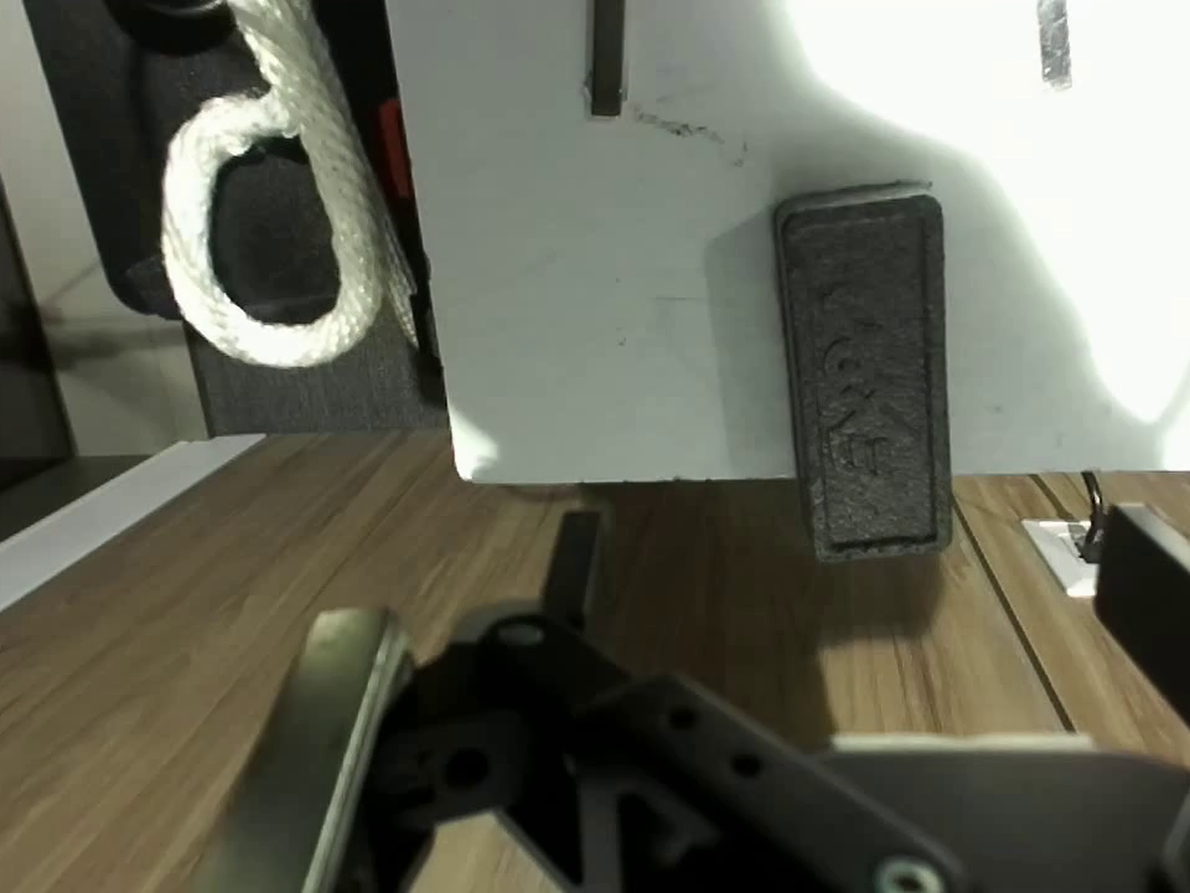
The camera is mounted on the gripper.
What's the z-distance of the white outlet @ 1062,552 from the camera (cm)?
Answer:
85.3
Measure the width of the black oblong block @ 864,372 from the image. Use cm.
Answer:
5.3
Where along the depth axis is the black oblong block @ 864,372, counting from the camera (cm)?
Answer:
30.4
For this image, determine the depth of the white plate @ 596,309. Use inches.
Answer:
12.9
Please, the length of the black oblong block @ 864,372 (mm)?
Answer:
129
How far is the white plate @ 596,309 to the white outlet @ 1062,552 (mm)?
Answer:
667
